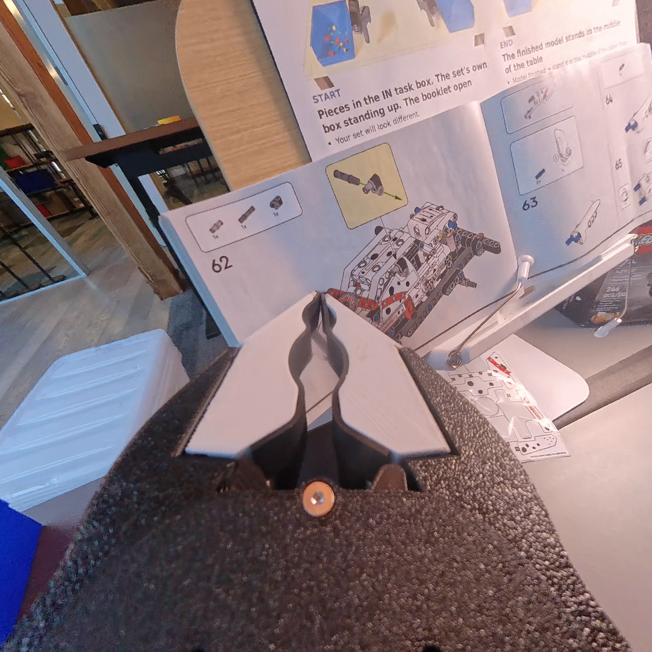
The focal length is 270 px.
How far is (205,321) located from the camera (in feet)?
6.108

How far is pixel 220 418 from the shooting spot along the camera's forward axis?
0.072 meters

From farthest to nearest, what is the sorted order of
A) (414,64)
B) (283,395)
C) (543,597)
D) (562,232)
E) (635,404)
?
(635,404) > (562,232) > (414,64) > (283,395) > (543,597)

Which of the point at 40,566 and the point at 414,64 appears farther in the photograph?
the point at 40,566

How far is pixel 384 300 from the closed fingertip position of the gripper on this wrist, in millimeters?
34

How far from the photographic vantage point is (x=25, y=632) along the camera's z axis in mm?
40

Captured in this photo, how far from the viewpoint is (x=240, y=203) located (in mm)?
131

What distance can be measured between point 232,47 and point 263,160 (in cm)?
4.8

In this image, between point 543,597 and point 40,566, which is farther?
point 40,566

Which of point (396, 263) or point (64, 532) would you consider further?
point (64, 532)

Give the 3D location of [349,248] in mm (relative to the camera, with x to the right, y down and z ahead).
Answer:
(13, -42, 147)

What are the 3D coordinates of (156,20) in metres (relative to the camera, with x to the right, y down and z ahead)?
(-1.459, -2.628, 2.353)

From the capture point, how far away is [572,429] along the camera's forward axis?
27.5 cm

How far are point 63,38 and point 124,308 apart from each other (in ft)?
7.064

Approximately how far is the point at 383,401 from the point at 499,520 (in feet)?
0.111

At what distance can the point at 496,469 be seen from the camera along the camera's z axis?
0.061 m

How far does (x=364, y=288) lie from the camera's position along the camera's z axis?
153 millimetres

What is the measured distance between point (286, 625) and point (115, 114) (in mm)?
3643

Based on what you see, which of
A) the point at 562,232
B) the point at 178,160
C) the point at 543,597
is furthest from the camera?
the point at 178,160

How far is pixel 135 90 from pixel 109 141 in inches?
92.05

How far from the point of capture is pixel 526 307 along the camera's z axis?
0.601ft

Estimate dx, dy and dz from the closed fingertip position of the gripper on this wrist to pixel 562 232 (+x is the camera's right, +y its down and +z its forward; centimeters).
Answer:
(16.3, -5.0, 3.6)

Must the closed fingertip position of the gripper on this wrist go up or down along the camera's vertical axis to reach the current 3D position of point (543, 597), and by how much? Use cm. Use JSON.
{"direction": "down", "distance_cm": 5.5}

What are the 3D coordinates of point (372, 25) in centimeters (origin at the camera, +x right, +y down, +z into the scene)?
(2.4, -15.6, 14.2)

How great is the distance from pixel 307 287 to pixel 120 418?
87.7cm

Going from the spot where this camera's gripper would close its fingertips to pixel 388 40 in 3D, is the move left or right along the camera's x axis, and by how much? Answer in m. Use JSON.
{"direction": "right", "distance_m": 0.033}

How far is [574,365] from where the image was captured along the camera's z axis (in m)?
0.326
